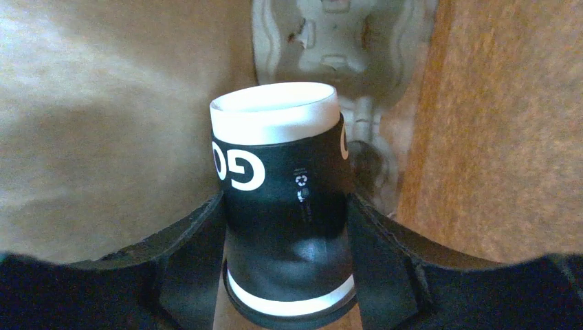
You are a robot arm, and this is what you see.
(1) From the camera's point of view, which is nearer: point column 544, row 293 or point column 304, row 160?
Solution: point column 544, row 293
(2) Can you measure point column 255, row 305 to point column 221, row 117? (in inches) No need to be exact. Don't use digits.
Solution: four inches
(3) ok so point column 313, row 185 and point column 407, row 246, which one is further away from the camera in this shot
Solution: point column 313, row 185
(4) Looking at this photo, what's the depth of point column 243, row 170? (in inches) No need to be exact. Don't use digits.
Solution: five inches
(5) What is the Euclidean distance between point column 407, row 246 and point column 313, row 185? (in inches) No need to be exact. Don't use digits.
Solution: two inches
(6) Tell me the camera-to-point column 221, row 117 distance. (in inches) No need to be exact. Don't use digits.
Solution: five inches
